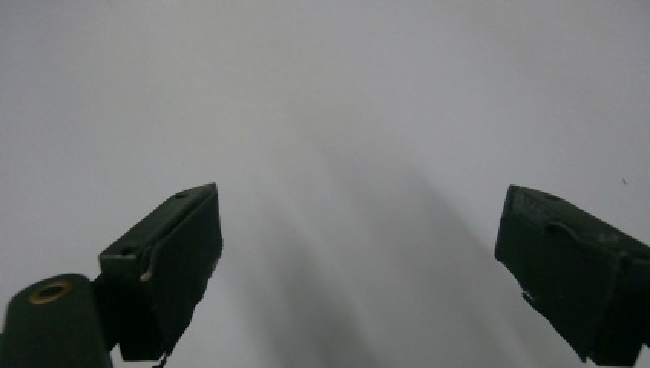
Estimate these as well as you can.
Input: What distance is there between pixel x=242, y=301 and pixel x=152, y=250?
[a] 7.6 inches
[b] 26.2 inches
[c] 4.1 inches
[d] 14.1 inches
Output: [c]
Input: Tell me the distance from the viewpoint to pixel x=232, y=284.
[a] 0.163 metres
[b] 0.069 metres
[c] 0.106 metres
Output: [a]
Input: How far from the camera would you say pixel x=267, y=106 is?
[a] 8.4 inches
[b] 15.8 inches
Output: [a]
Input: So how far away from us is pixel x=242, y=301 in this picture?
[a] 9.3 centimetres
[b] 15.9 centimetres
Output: [b]
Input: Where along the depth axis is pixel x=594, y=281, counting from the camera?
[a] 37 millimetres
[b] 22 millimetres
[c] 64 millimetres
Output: [c]
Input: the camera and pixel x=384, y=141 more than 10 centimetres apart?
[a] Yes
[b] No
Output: [a]
